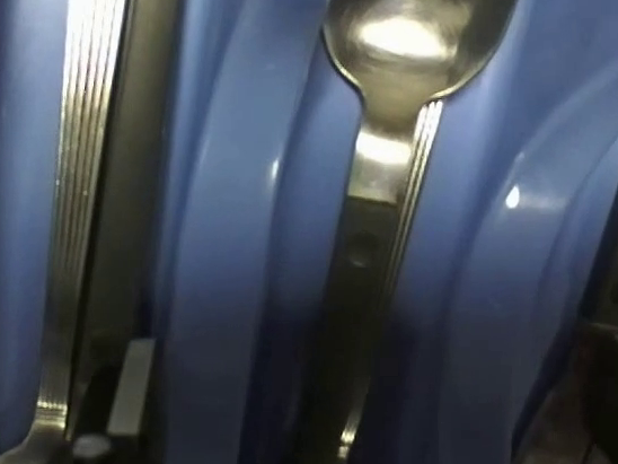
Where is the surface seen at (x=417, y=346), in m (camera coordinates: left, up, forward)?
(-0.025, -0.027, 0.186)

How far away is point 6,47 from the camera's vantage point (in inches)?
6.09

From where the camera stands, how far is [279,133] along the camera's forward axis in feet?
0.533

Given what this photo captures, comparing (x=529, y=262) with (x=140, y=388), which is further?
(x=529, y=262)

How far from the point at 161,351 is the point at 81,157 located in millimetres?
47

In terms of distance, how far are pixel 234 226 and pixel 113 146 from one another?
0.031m

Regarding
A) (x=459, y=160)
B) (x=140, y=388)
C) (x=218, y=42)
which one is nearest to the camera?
(x=140, y=388)

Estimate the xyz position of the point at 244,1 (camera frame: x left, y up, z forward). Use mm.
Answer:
(12, 40, 137)

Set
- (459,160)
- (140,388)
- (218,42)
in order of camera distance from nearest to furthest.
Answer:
(140,388) → (218,42) → (459,160)

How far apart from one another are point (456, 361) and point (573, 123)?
0.197ft

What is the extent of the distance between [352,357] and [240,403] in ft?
0.094

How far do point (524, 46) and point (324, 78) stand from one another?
42mm

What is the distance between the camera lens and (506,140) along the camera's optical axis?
17.6 cm

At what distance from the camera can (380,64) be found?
16.9 cm

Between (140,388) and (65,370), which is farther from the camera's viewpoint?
(65,370)

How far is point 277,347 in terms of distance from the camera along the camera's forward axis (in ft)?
0.596

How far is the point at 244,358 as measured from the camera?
0.177 metres

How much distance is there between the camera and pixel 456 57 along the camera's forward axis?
0.172m

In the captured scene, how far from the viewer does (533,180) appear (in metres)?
0.178

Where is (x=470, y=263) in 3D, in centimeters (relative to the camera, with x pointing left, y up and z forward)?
(-3.7, -0.8, 18.4)

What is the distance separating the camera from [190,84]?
0.161m

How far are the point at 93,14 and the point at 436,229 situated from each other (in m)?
0.088

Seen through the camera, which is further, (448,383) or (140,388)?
(448,383)
